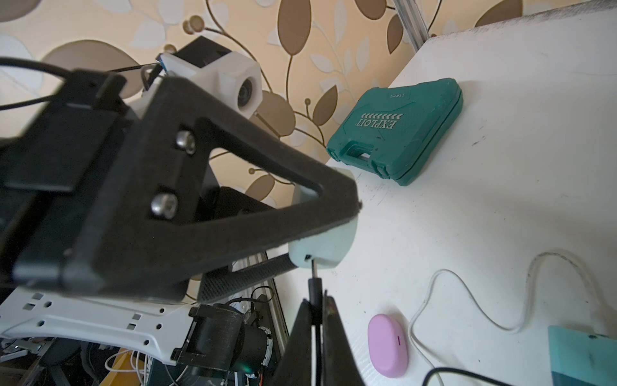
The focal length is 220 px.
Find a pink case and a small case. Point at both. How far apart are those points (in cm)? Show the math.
Pink case: pixel (386, 335), depth ≈ 25.5 cm
Small case: pixel (390, 132), depth ≈ 40.1 cm
Offset across the image ≈ 26.6 cm
Depth offset = 40.1 - 25.5 = 14.6 cm
Straight-line distance = sqrt(offset across the image^2 + depth offset^2) = sqrt(26.6^2 + 14.6^2) = 30.3 cm
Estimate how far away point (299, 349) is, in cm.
6.8
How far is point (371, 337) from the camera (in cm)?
26.6
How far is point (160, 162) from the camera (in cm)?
6.3
